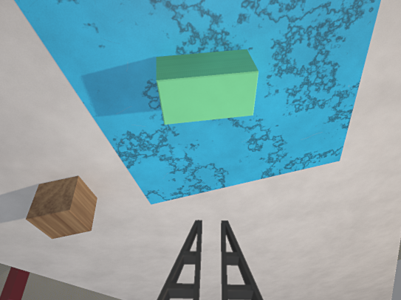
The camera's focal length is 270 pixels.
**At what distance from the camera does the block at 206,86 appear?**
206 millimetres

**Answer this for the image: the point at 208,262 closer to the camera than the cube at 63,208?**
no

**Tell me which of the point at 122,35 and the point at 262,170 sits nearer to the lens.**
the point at 122,35

**Is the gap between the camera and the point at 33,144 smaller than 550 millimetres?**
yes

**How far from the point at 208,262 is the cube at 63,208?**
357 millimetres

